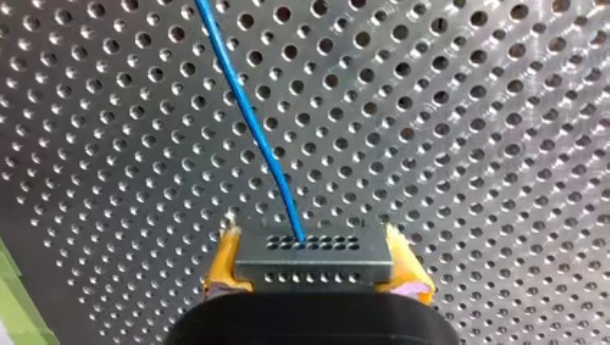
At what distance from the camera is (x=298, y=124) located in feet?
0.866

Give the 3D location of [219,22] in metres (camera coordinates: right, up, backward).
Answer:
(-0.047, 0.088, -0.236)

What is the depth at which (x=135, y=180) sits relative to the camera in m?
0.294

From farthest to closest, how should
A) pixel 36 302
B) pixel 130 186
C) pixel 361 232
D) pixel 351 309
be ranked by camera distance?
1. pixel 36 302
2. pixel 130 186
3. pixel 361 232
4. pixel 351 309

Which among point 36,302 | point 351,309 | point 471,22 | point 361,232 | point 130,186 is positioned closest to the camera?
point 351,309

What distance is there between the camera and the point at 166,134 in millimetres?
273

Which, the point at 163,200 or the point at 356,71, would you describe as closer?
the point at 356,71

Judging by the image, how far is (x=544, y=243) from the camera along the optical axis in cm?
29.6

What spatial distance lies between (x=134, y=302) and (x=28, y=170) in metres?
0.132

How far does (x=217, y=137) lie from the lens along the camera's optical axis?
27.2cm

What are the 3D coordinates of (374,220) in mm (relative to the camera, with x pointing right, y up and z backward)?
(47, -25, -298)

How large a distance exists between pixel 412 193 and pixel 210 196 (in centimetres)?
13.6

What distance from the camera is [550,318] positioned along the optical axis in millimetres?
333

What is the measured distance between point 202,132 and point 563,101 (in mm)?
212

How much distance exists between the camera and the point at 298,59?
243mm

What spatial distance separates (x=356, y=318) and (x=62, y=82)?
10.02 inches

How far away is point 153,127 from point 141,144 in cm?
1.6

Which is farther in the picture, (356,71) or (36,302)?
(36,302)

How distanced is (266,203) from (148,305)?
148mm

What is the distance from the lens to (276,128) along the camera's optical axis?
26.6 cm

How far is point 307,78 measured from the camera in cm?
24.8

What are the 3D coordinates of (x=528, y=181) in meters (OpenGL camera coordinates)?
(0.139, 0.002, -0.272)

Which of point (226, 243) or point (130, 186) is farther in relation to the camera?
point (130, 186)
